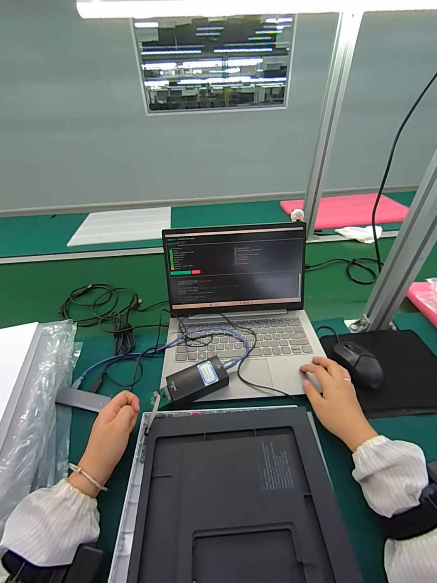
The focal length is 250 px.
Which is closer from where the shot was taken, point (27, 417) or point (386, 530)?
point (386, 530)

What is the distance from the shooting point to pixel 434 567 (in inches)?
9.68

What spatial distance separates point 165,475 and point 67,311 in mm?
528

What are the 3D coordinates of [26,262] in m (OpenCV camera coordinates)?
(-0.731, -0.110, 0.959)

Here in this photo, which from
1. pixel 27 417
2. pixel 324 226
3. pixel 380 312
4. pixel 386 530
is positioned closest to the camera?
pixel 386 530

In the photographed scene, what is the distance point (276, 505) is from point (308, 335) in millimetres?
318

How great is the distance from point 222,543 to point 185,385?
0.203 meters

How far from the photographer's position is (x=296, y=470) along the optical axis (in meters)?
0.339

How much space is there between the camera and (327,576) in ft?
0.868

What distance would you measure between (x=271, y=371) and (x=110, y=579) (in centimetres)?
34.3

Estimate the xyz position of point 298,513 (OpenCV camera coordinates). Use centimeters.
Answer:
(9.7, 26.9, 30.4)

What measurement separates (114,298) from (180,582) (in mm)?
591

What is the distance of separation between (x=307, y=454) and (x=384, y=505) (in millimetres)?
93

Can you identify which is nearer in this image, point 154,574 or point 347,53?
point 154,574

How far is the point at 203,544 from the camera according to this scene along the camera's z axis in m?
0.290

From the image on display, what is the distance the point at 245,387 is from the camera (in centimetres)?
45.9

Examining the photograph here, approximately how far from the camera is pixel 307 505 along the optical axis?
0.311 m

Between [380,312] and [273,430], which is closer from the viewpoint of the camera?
[273,430]

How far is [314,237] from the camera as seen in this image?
0.938m

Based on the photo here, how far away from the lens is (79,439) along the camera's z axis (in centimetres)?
42.5

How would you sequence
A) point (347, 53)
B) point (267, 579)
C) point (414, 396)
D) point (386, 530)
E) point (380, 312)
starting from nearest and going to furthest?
1. point (267, 579)
2. point (386, 530)
3. point (414, 396)
4. point (380, 312)
5. point (347, 53)

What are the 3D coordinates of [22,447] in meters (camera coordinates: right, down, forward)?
(-0.272, 0.216, 0.349)

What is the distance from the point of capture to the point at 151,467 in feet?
1.165
